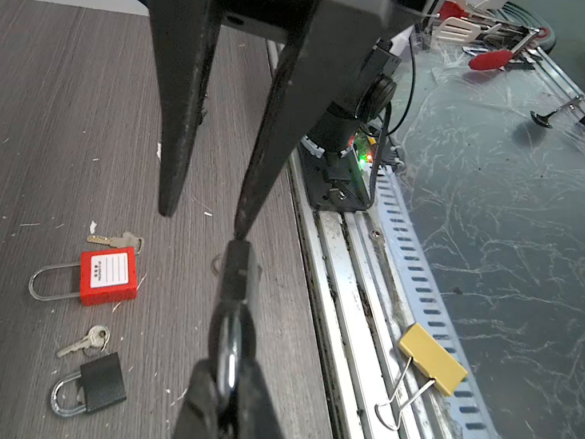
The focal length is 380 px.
Out of the surface at <408, 162> and the surface at <14, 338>, closest to the camera is the surface at <14, 338>.
Of the surface at <54, 268> and the surface at <295, 256>, the shallower in depth is the surface at <54, 268>.
The estimated depth of the surface at <13, 242> from the camera is 315mm.
